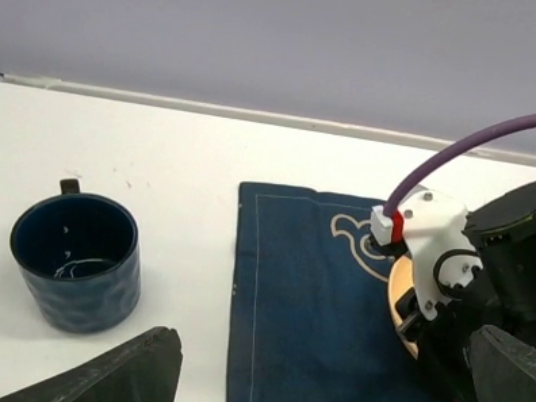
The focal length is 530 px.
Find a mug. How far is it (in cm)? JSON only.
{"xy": [76, 237], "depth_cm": 44.4}
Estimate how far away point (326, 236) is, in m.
0.565
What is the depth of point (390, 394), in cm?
47.0
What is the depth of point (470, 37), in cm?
61.8
